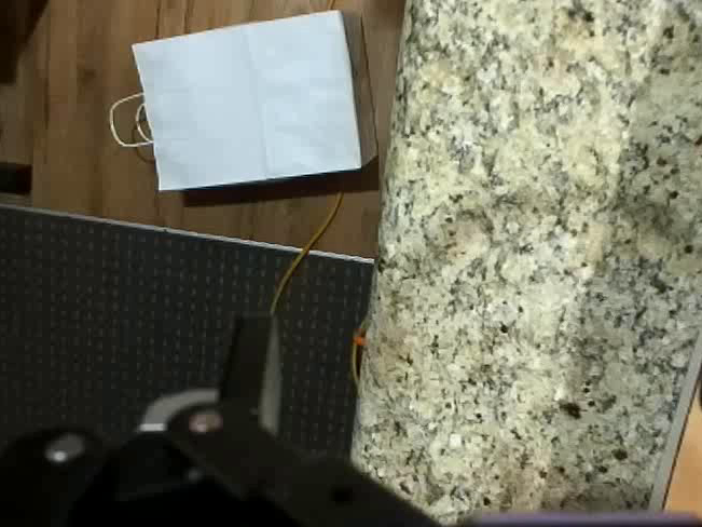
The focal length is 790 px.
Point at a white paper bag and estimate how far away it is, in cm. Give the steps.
Location: (255, 88)
Edges: (245, 25), (267, 179)
Size in pixels = sqrt((267 - 245)^2 + (179 - 25)^2) = 156 px
Actual size ≈ 22.8 cm
Depth = focal length * actual size / size in pixels = 790 * 22.8 / 156 = 115.5 cm
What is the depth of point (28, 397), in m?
1.51
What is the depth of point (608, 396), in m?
0.48
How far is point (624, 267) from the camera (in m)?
0.46
